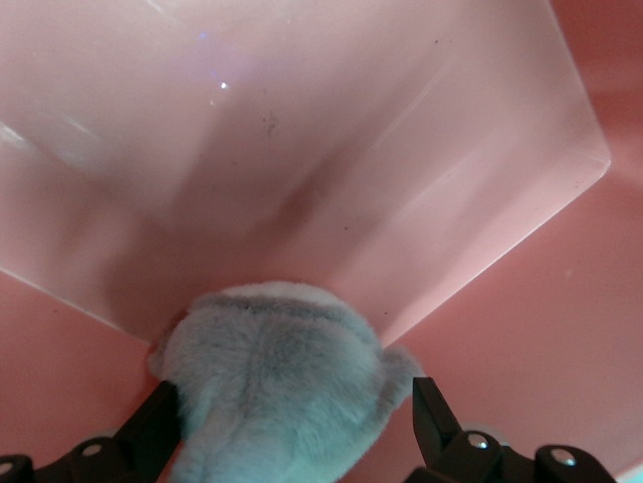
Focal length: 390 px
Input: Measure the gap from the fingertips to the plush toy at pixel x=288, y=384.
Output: 3.0cm
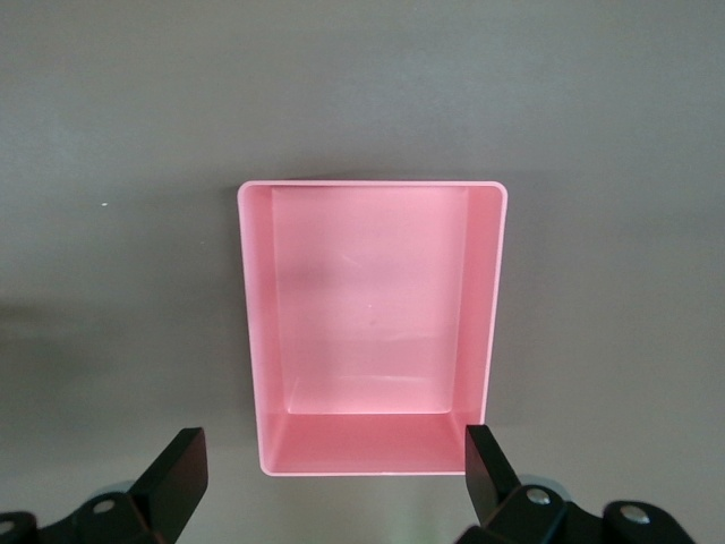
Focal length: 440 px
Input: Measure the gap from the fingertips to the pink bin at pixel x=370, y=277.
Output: 35.8cm
